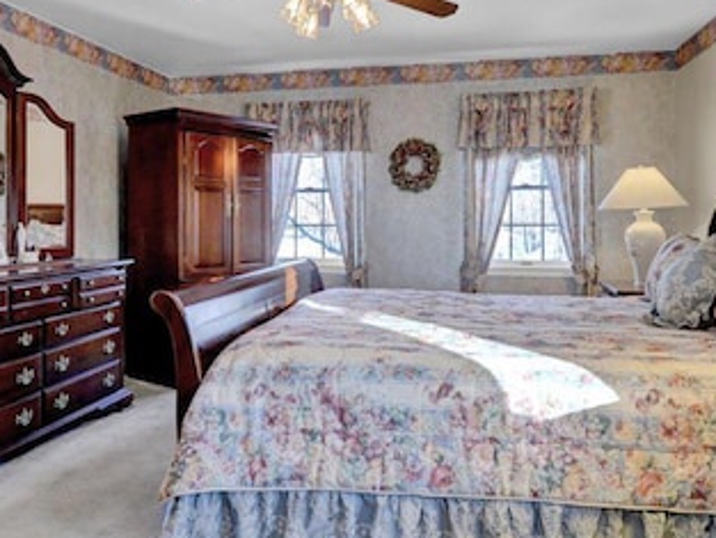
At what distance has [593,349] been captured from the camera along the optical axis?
7.93ft

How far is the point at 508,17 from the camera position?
434 centimetres

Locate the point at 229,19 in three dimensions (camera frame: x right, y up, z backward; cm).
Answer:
(-86, 166, -429)

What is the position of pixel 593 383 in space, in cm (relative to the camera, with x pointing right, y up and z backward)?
(74, -36, -216)

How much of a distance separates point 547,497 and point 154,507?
170 centimetres

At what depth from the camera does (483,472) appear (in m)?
2.18

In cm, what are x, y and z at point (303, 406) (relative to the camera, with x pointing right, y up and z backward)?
(-19, -46, -226)

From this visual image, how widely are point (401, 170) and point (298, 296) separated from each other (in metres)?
2.08

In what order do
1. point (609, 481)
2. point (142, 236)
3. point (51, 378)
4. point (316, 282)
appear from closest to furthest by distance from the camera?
point (609, 481) < point (51, 378) < point (316, 282) < point (142, 236)

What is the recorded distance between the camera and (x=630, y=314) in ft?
10.5

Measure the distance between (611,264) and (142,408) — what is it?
12.3 ft

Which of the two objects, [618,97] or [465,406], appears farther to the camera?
[618,97]

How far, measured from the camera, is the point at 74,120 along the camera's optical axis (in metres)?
4.71

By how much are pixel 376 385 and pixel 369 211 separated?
3657 mm

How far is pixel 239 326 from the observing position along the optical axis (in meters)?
2.96

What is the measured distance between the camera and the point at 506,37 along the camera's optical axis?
4.86 meters

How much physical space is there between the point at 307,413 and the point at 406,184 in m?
3.66

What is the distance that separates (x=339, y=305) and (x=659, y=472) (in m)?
1.66

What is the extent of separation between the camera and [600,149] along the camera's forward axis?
211 inches

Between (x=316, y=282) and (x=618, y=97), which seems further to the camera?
(x=618, y=97)

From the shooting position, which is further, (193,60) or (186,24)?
(193,60)

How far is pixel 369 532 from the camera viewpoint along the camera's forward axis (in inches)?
90.0

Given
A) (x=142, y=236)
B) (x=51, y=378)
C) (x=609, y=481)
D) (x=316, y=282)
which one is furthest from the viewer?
(x=142, y=236)
